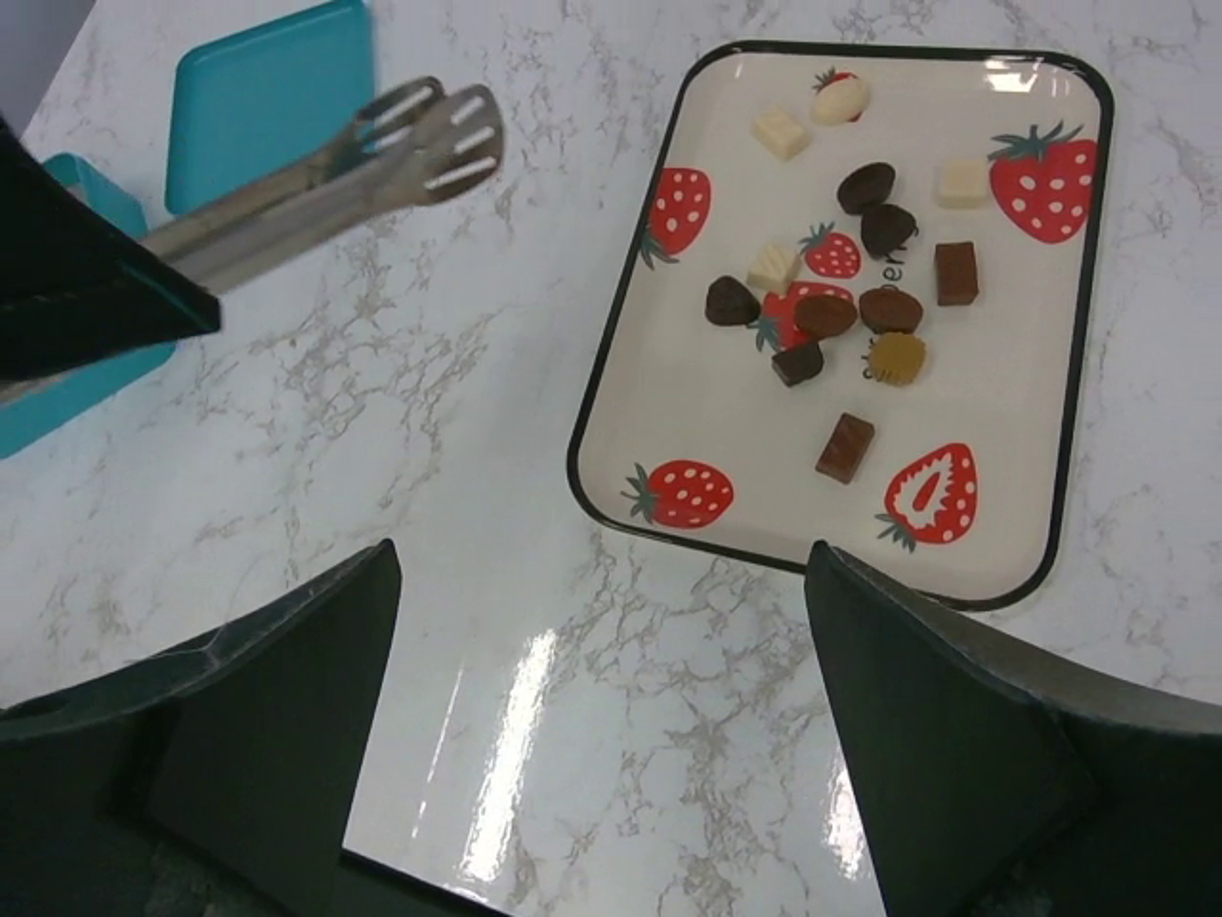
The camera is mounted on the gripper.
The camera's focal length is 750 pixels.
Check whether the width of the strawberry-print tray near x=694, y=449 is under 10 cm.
No
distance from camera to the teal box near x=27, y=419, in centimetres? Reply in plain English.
Measured from the camera, the teal box near x=27, y=419 is 55.0 cm away.
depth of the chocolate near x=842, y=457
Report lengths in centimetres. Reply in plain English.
The camera is separated from the chocolate near x=842, y=457 by 40.9 cm.
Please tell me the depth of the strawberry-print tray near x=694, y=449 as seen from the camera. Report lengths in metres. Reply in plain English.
The range from the camera to the strawberry-print tray near x=694, y=449 is 0.444 m.
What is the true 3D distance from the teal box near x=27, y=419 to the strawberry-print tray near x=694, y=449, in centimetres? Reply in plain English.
The distance from the teal box near x=27, y=419 to the strawberry-print tray near x=694, y=449 is 49.6 cm.
